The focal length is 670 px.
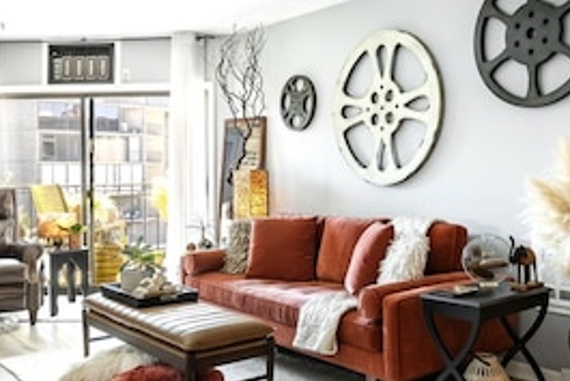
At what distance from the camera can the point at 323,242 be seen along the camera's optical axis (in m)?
4.77

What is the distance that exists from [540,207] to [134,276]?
2.44 m

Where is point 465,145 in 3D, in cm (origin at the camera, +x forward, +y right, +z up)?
(423, 119, 30)

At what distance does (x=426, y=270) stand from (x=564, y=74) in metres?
1.40

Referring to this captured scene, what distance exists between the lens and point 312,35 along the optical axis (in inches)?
219

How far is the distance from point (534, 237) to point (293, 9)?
3051 mm

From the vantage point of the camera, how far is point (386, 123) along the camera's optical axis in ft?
15.8

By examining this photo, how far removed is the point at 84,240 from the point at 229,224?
2342 millimetres

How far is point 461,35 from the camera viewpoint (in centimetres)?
423

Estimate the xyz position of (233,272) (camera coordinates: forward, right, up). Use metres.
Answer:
(5.05, -0.36, -0.60)

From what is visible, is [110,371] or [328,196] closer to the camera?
[110,371]

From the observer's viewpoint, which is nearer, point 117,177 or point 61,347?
point 61,347

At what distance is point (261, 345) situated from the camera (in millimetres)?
3432

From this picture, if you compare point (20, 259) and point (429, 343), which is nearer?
point (429, 343)

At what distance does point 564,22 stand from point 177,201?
167 inches

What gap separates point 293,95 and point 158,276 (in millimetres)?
2254

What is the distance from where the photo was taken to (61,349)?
15.9ft

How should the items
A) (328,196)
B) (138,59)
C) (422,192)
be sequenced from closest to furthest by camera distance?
(422,192)
(328,196)
(138,59)

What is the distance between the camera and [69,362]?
4.47 meters

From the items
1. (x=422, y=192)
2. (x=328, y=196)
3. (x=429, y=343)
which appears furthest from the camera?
(x=328, y=196)

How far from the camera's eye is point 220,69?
664cm

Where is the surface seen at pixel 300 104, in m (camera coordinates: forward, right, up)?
(5.70, 0.15, 0.74)

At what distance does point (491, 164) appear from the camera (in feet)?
13.3
